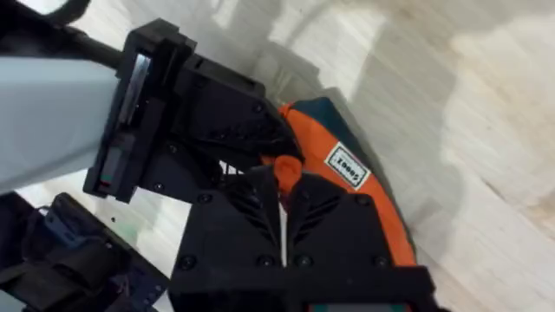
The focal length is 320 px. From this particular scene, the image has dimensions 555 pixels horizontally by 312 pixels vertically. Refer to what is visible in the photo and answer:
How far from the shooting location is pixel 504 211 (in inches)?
11.58

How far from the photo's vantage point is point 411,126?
0.952ft

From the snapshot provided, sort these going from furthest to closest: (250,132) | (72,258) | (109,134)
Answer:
(72,258) > (250,132) > (109,134)

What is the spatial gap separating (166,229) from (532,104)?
413 millimetres

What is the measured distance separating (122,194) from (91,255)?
0.29 metres

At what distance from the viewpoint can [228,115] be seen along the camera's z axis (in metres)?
0.19

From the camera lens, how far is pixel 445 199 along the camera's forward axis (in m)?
0.30

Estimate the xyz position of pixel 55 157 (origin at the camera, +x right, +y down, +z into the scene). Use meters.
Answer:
(-0.103, 0.003, 0.145)

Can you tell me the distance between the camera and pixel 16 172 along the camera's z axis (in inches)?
5.15

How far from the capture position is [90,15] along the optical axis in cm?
33.8

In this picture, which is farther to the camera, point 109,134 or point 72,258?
point 72,258

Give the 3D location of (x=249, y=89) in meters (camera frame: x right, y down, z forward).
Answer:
(-0.019, -0.036, 0.187)

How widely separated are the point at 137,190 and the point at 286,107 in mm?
262

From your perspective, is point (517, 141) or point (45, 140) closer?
point (45, 140)

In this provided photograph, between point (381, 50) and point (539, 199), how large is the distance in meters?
0.19

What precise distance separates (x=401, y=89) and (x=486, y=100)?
6.9 cm

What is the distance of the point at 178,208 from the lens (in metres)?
0.40

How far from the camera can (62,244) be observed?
46.4cm

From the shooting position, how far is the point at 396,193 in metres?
0.32

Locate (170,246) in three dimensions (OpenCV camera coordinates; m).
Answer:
(-0.148, 0.128, 0.426)

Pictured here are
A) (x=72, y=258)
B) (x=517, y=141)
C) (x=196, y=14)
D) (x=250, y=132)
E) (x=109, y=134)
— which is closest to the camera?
(x=109, y=134)

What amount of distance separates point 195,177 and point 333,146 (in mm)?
106

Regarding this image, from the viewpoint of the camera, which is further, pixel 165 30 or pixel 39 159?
pixel 165 30
